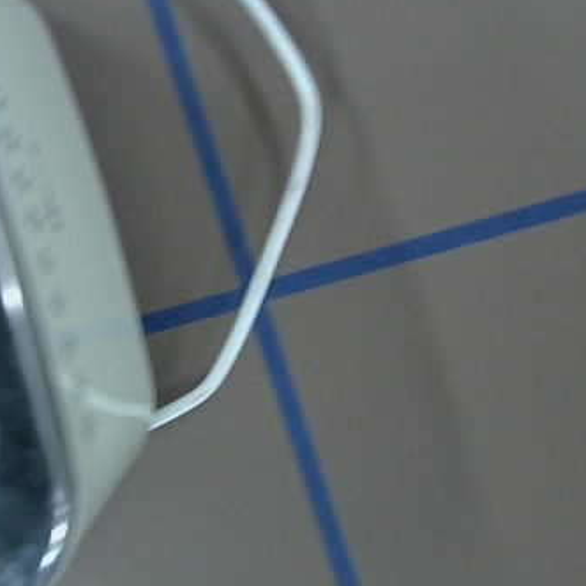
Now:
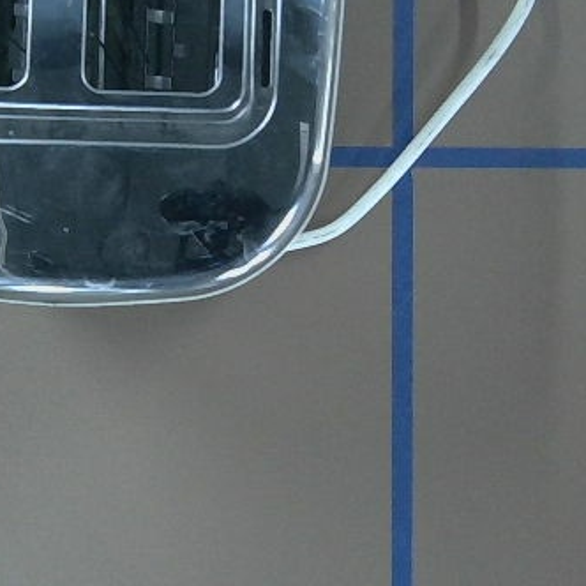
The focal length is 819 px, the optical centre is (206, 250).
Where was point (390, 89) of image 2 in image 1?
[221, 232]
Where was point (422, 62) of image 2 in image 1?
[244, 197]
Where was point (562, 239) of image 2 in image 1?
[430, 327]
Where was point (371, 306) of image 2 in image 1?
[267, 446]
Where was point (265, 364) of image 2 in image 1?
[184, 532]
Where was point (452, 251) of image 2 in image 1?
[328, 370]
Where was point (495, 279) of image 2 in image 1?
[378, 386]
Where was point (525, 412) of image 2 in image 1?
[447, 506]
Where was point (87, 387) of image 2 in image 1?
out of view
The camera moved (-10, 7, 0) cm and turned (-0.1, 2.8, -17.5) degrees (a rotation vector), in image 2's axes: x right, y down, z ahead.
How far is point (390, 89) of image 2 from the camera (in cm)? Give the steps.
Same point in image 1: (221, 232)
Lens distortion: small
With the camera's turn undone = (221, 232) rotated by (0.1, -2.8, 17.5) degrees = (187, 230)
Parallax in x = 187 − 390 = -203 px
Pixels from centre = 187 − 206 = -19 px
Depth = (focal length × move right − pixels from centre × move ahead) ÷ parallax = (819 × (-10) − (-19) × 0) ÷ (-203) = (-8190 − 0) ÷ (-203) = -8190 ÷ (-203) = 40.3 cm
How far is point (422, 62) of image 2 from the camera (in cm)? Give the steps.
Same point in image 1: (244, 197)
Lens distortion: small
With the camera's turn undone = (244, 197) rotated by (0.1, -2.8, 17.5) degrees = (219, 203)
Parallax in x = 219 − 422 = -203 px
Pixels from centre = 219 − 206 = 13 px
Depth = (focal length × move right − pixels from centre × move ahead) ÷ parallax = (819 × (-10) − 13 × 0) ÷ (-203) = (-8190 − 0) ÷ (-203) = -8190 ÷ (-203) = 40.3 cm
